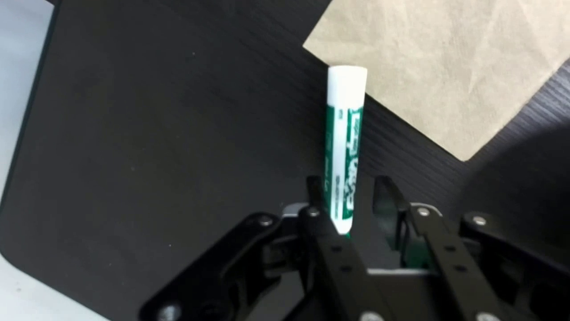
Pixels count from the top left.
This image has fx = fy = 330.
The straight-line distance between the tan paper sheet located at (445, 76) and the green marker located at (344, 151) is 6.1 cm.
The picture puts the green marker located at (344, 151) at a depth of 15.9 cm.
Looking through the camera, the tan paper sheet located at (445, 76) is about 15.9 cm away.
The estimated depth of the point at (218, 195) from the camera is 20.4 cm.
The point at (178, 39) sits 17.1 cm from the camera.
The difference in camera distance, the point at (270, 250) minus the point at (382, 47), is -4.4 cm.
